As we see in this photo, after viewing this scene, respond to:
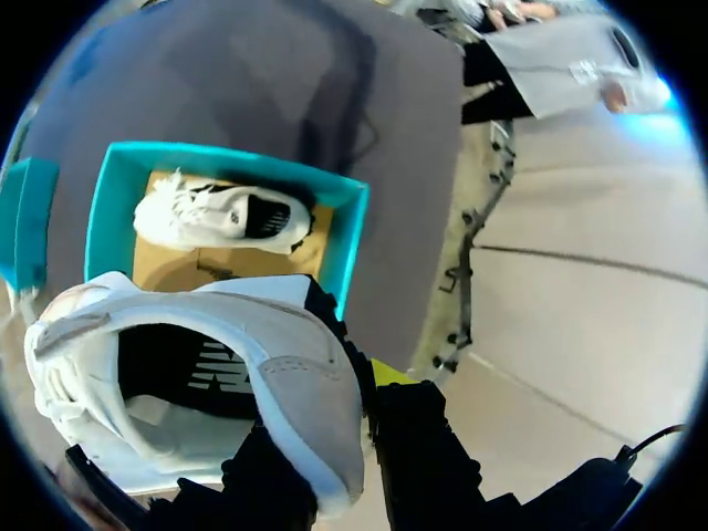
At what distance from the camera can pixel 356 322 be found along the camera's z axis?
16.99 inches

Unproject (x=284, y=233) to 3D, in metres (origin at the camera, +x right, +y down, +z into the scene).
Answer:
(-0.078, -0.043, 0.263)

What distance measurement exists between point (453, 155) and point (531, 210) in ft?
3.206

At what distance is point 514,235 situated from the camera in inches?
40.73

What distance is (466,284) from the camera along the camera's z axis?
1.400m

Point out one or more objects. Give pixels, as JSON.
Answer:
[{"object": "teal shoebox", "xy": [112, 187]}, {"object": "white sneaker", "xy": [200, 383]}]

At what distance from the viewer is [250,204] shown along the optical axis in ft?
0.977

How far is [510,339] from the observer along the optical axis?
40.69 inches

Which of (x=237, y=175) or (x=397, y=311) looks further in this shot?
(x=397, y=311)

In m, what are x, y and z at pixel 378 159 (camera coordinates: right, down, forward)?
(0.050, -0.207, 0.400)

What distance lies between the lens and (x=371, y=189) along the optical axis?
404 millimetres

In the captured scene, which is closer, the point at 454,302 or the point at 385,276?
the point at 385,276

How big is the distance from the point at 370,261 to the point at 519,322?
3.422ft

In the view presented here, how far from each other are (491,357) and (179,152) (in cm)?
159.4

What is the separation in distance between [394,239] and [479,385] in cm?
128.1

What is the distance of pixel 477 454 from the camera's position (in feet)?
2.800

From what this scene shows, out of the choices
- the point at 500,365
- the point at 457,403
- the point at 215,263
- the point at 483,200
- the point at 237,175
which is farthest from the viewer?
the point at 483,200

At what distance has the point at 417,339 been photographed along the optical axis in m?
0.479
